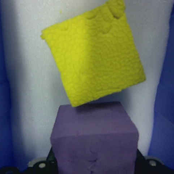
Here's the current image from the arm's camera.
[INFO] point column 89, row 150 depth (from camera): 10.9 centimetres
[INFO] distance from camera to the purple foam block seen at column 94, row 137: 10.7 centimetres
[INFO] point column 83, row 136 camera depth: 10.6 centimetres
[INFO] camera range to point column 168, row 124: 17.7 centimetres
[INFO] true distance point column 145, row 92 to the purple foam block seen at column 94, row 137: 10.7 centimetres
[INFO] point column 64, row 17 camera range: 16.1 centimetres
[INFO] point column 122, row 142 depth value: 10.8 centimetres
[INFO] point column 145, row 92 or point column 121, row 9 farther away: Point column 145, row 92
